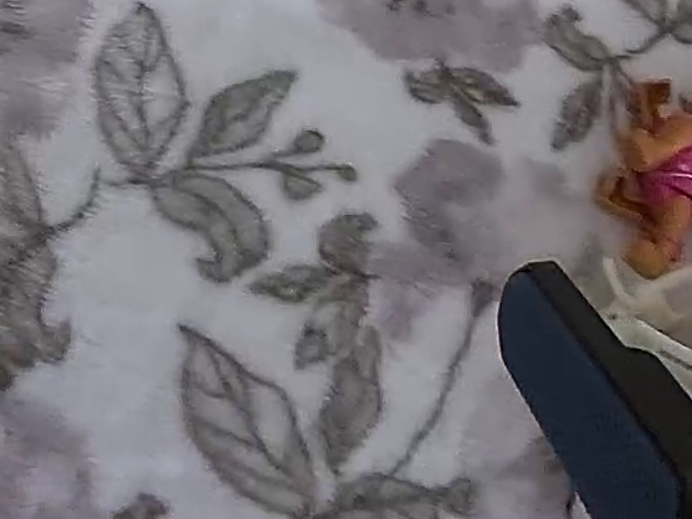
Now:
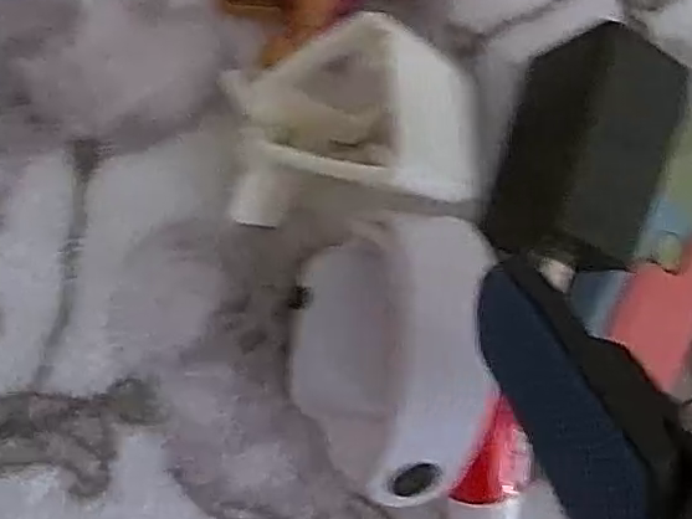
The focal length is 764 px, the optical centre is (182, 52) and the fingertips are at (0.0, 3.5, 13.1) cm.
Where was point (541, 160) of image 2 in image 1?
out of view
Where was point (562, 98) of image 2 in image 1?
out of view
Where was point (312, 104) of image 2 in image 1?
[661, 303]
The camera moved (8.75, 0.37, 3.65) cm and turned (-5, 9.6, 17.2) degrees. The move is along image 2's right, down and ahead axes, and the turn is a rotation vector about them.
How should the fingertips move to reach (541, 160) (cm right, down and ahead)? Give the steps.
Same point in image 1: out of view, so can't triangulate
Estimated depth ≈ 16.0 cm
Right of the camera ≈ 8.2 cm
Down from the camera ≈ 2.5 cm
From the fingertips = (right, down, depth) - fingertips = (8.2, 2.5, 16.0) - (0.0, 3.5, 13.1) = (8.2, -1.0, 2.9) cm
Would closing now pinch that exact spot? no
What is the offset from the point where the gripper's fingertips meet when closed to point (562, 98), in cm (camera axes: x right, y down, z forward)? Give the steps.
Same point in image 1: out of view, so can't triangulate
Estimated depth ≈ 16.2 cm
Right of the camera ≈ 8.8 cm
Down from the camera ≈ 1.1 cm
From the fingertips = (right, down, depth) - fingertips = (8.8, 1.1, 16.2) - (0.0, 3.5, 13.1) = (8.8, -2.4, 3.1) cm
Would closing now pinch that exact spot? no
